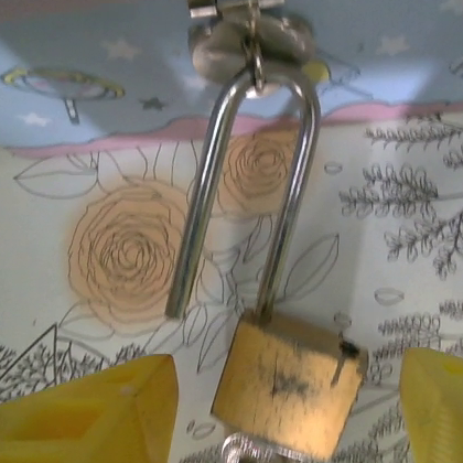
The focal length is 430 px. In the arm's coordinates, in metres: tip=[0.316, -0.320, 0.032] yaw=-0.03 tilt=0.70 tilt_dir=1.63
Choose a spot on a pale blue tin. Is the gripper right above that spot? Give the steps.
Pale blue tin: pixel (453, 62)
Where the gripper would land: (288, 372)
Offset right in the picture ≈ 0.039 m
Offset up in the picture ≈ 0.064 m
Picture right, in the arm's axes = (cos(yaw), sin(yaw)) = (cos(-0.03), sin(-0.03)) = (1.000, -0.030)
Picture up, in the arm's axes = (-sin(yaw), cos(yaw)) = (0.030, 1.000)
Move = offset right × picture right + offset up × picture up = 0.039 × (1.000, -0.030) + 0.064 × (0.030, 1.000) = (0.041, 0.063) m
New position = tip + move = (0.316, -0.320) + (0.041, 0.063) = (0.357, -0.257) m
Distance to move = √(0.041² + 0.063²) = 0.075 m
Lined up (within 0.02 m)? 0.075 ≥ 0.02, so no
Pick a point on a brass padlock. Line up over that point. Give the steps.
Brass padlock: pixel (287, 391)
Where the gripper would land: (288, 372)
Offset right in the picture ≈ 0.000 m
Offset up in the picture ≈ -0.004 m
Picture right, in the arm's axes = (cos(yaw), sin(yaw)) = (cos(-0.03), sin(-0.03)) = (1.000, -0.030)
Picture up, in the arm's axes = (-sin(yaw), cos(yaw)) = (0.030, 1.000)
Move = offset right × picture right + offset up × picture up = 0.000 × (1.000, -0.030) + (-0.004) × (0.030, 1.000) = (0.000, -0.004) m
New position = tip + move = (0.316, -0.320) + (0.000, -0.004) = (0.316, -0.324) m
Distance to move = √(0.000² + (-0.004)²) = 0.004 m
Lined up to begin with (within 0.02 m)? 0.004 < 0.02, so yes
